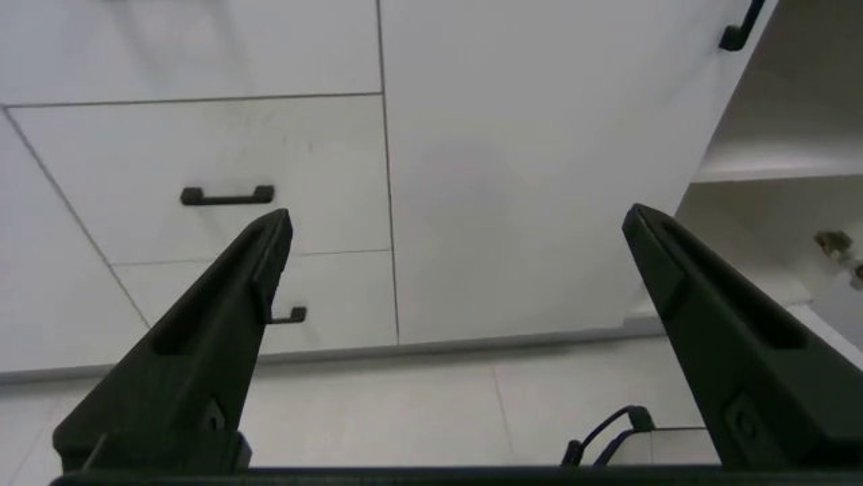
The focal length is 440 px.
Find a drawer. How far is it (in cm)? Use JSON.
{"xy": [127, 153], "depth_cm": 47.7}
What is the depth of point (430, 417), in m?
0.754
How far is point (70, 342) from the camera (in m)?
0.661
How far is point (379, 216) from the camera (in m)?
0.558
